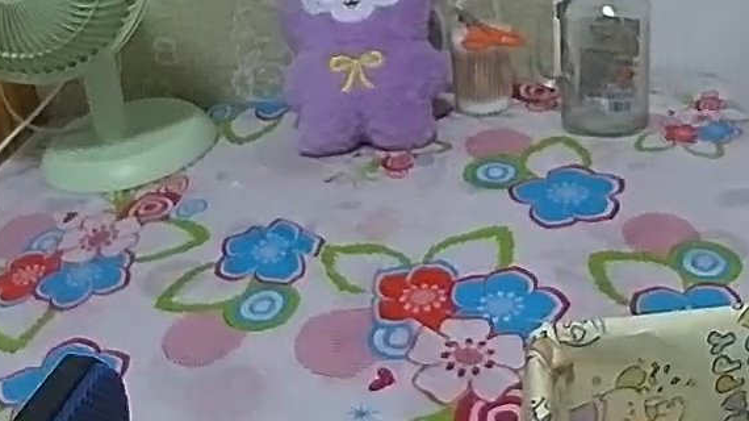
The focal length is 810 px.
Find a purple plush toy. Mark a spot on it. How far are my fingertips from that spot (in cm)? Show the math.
Where the fingertips would meet: at (466, 357), depth ≈ 12.9 cm
Purple plush toy: at (368, 71), depth ≈ 66.9 cm
Forward = object depth − fingertip depth = 66.9 − 12.9 = 54.0 cm
Right of the fingertips ≈ -7.6 cm
Down from the fingertips ≈ -8.8 cm
Straight-line distance = √(forward² + right² + down²) = √(54.0² + (-7.6)² + (-8.8)²) = 55.2 cm
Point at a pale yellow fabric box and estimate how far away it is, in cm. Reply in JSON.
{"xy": [674, 374], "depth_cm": 30.7}
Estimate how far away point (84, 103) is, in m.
0.813
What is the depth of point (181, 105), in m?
0.758
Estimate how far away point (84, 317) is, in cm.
48.7
